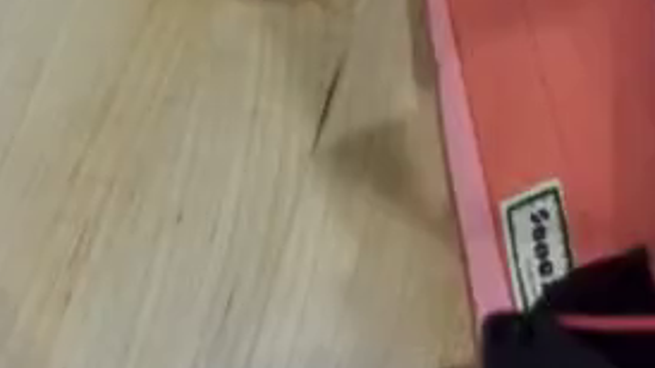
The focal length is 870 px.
Depth estimate for the spot at pixel (481, 89), please. Measure in centimetres. 21.9 centimetres.
how much farther is the spot at pixel (94, 264) compared to the spot at pixel (498, 137)
Measure in centimetres. 6.0 centimetres.
Pick the farther one: the spot at pixel (570, 17) or the spot at pixel (68, 101). The spot at pixel (68, 101).
The spot at pixel (37, 154) — depth? Measure in centimetres. 29.0 centimetres.
How far does the spot at pixel (374, 223) lie from the point of view of this shot? Measure in centimetres. 27.0 centimetres.
